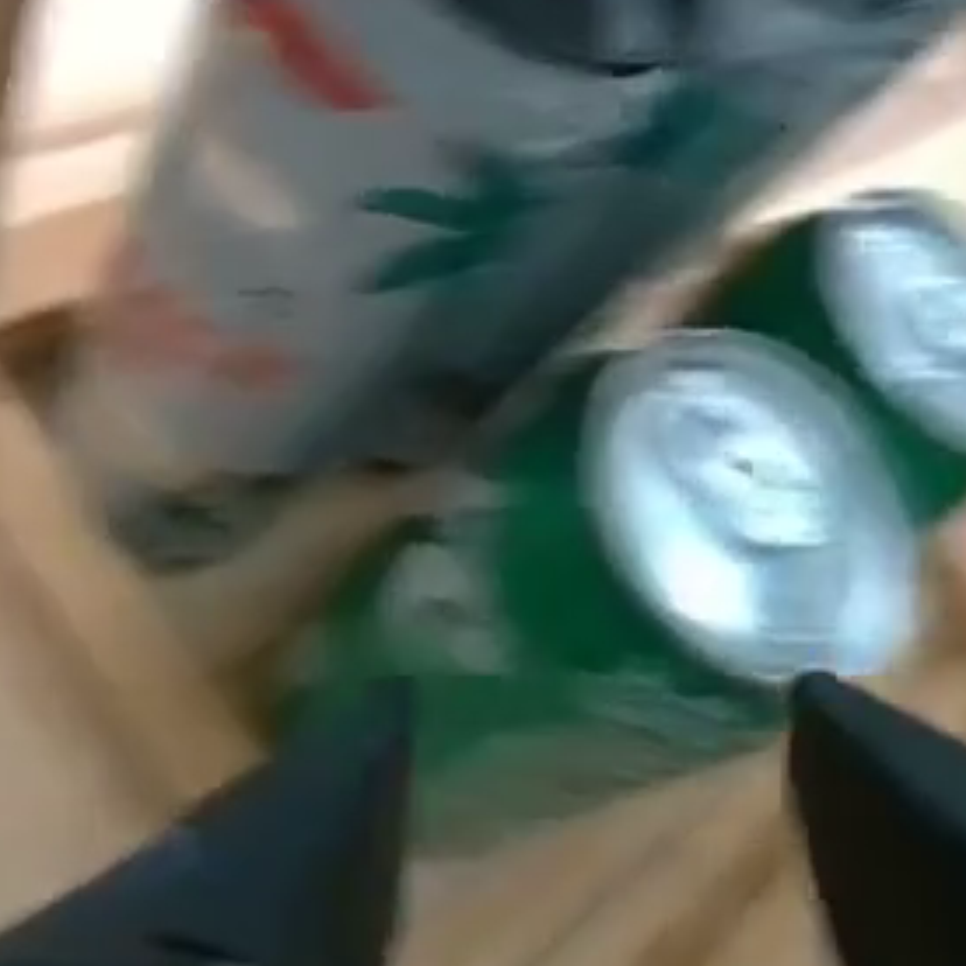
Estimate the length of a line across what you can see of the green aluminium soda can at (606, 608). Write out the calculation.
Physical span ≈ 5.7 cm
Opposite edges: (498, 443), (707, 762)
Apparent span = √((707 - 498)² + (762 - 443)²) = 381 px
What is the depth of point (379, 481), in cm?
28.0
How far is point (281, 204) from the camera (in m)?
0.147
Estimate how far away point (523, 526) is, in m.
0.162
